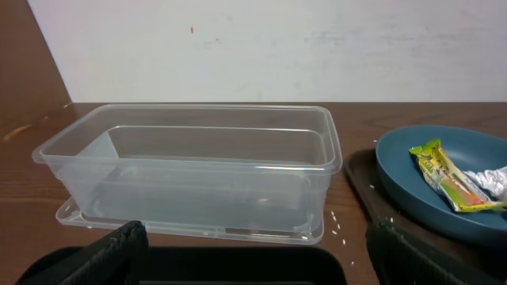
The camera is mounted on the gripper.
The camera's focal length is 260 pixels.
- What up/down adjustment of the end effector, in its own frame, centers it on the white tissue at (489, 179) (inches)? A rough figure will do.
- 4in down
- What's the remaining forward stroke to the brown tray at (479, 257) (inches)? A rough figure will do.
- 4in
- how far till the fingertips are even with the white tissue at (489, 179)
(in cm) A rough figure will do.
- 20cm
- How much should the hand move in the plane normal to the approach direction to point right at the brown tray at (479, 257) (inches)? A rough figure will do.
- 9in to the right, then 6in down
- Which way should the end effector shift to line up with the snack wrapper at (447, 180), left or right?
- right
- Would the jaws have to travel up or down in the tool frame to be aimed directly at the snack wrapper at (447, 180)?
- down
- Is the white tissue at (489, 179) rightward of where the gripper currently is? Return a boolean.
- true
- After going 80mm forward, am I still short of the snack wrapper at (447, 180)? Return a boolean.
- true
